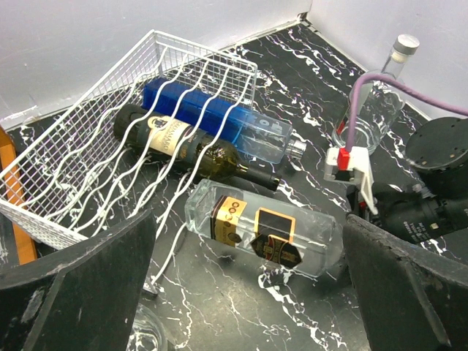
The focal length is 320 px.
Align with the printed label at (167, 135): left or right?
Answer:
Left.
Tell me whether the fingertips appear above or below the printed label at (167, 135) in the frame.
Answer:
Below.
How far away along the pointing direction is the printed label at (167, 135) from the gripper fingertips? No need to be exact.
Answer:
Approximately 30 centimetres.
